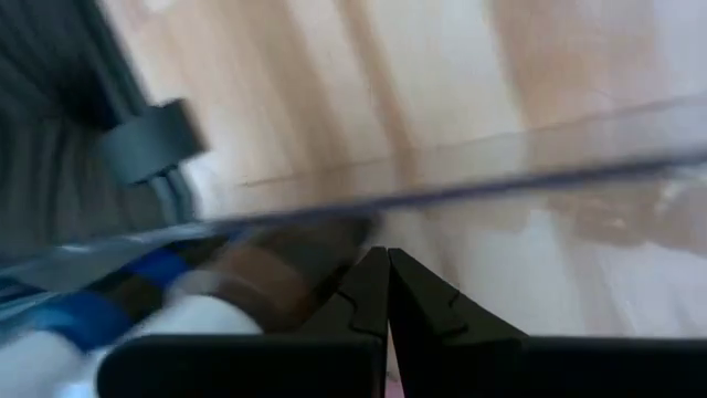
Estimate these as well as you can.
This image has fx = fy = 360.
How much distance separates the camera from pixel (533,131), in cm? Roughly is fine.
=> ~12cm
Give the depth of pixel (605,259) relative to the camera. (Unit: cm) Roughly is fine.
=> ~12cm
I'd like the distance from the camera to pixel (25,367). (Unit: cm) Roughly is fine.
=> ~8cm
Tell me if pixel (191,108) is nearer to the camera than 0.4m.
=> Yes
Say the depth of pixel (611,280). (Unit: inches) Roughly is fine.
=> ~5in
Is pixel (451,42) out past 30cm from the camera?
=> No
